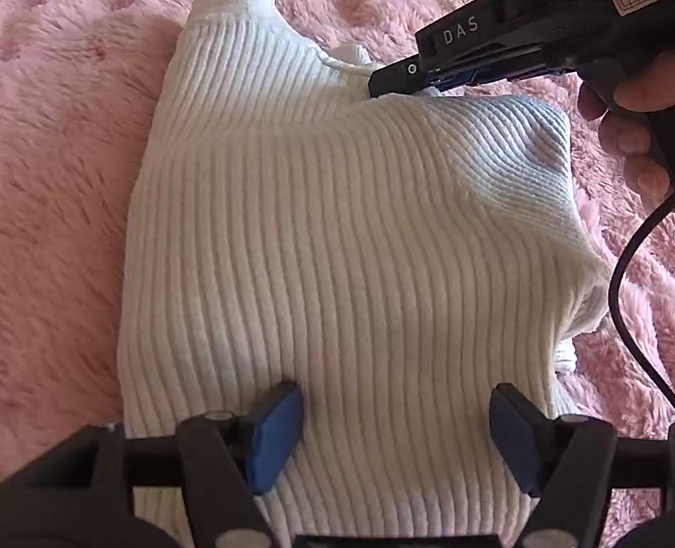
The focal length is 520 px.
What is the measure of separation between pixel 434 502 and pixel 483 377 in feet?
0.13

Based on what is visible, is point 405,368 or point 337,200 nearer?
point 405,368

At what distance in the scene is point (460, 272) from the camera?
0.16 meters

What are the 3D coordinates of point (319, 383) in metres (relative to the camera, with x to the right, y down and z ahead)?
(-0.005, 0.031, 0.148)

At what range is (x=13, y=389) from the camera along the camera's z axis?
0.15m

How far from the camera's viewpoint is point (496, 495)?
140mm

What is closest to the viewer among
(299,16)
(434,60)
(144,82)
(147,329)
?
(147,329)

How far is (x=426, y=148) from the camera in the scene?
18.8 centimetres

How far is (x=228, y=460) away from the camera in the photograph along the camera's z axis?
8.4 cm

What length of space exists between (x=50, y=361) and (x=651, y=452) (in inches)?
7.18

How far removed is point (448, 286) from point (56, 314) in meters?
0.14

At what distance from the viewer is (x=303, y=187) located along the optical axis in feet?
0.58

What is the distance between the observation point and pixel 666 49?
0.489 feet

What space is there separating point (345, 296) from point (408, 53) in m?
0.28

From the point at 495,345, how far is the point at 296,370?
0.06m

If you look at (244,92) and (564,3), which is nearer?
(564,3)

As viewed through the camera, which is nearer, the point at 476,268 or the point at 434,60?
the point at 476,268

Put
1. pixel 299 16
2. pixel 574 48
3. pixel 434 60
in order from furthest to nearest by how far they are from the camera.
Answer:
pixel 299 16
pixel 434 60
pixel 574 48

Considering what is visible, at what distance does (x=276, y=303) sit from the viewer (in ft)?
0.51

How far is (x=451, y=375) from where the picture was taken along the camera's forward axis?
15.2 centimetres

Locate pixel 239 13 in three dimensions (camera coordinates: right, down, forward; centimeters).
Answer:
(-6.1, -15.0, 27.5)

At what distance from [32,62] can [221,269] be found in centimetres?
21.8

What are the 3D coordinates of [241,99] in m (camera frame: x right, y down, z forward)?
(-0.046, -0.080, 0.231)
